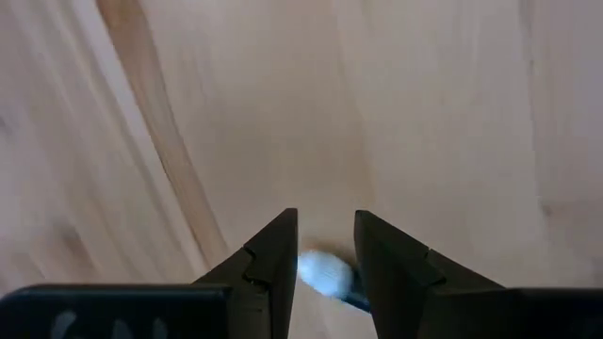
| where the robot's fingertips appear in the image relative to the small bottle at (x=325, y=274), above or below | above |
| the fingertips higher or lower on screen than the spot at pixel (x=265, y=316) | higher |
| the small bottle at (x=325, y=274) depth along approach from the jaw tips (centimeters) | 2.4 |
